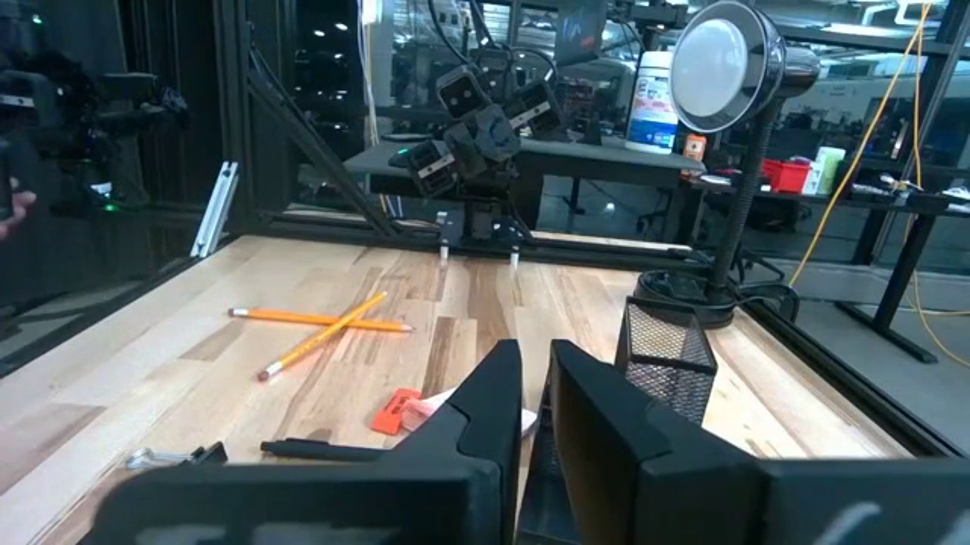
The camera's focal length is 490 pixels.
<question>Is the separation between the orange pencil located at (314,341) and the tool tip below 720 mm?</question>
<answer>Yes.</answer>
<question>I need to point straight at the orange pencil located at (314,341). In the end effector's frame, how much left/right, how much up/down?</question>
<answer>Left: 177 mm and down: 161 mm.</answer>
